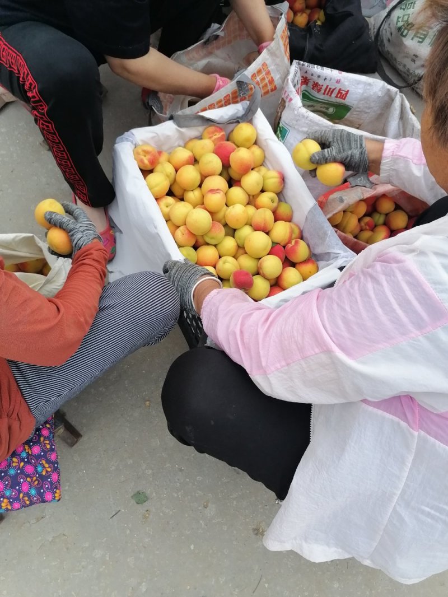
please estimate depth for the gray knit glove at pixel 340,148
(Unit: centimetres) 118.2cm
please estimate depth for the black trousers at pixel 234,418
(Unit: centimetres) 101.3cm
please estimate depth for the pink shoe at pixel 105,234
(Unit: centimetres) 137.3cm
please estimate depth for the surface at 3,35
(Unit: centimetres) 111.8cm
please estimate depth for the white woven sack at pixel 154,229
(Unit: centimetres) 117.9cm
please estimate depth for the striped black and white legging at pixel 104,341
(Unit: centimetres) 108.0cm
